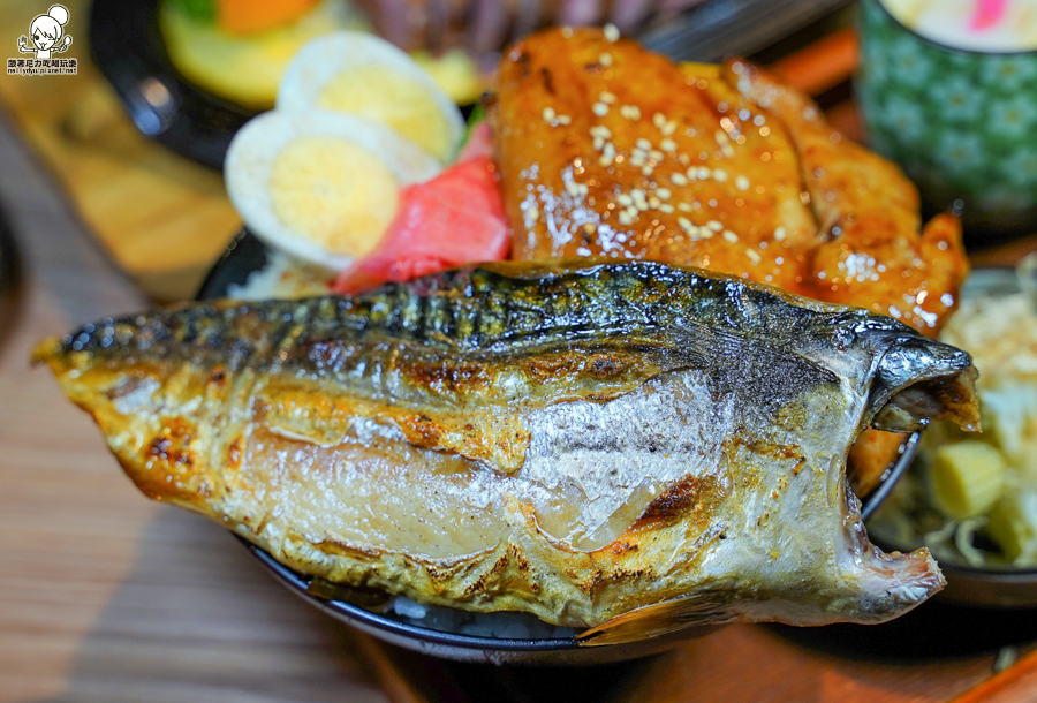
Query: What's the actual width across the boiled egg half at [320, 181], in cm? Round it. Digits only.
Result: 4
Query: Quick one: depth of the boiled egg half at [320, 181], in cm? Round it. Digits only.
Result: 32
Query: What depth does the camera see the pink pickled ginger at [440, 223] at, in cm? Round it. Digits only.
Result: 30
